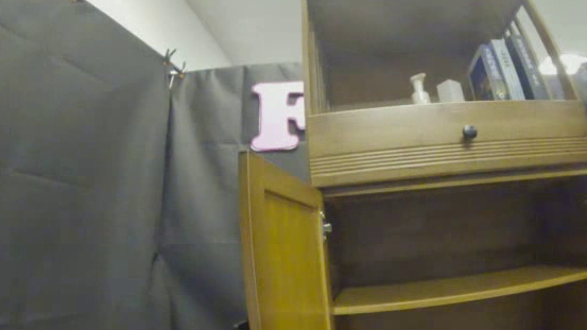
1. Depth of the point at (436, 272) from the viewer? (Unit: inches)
31.9 inches.
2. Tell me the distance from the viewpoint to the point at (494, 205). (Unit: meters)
0.817 meters.
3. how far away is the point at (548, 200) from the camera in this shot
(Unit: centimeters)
69.9 centimeters.
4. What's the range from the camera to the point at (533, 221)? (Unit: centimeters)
78.7 centimeters.
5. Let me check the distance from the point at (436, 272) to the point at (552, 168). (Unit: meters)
0.452 meters.
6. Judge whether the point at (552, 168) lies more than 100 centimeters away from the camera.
No.
